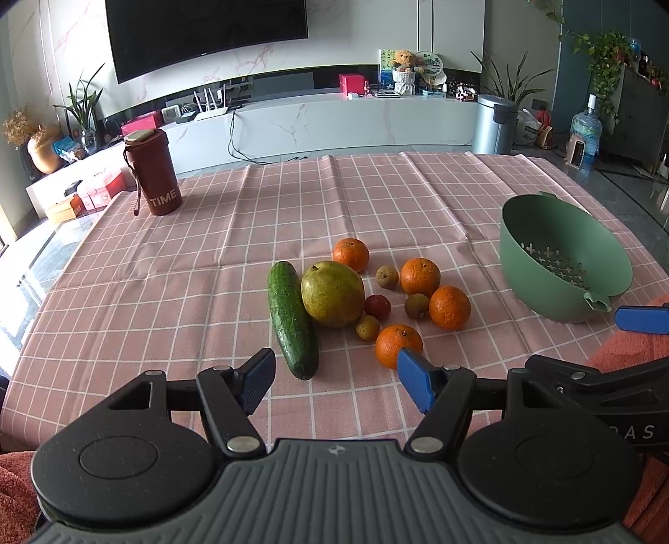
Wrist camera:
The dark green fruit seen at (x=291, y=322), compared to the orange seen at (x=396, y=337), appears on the left side in the image.
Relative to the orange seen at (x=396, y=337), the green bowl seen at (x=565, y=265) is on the right in the image.
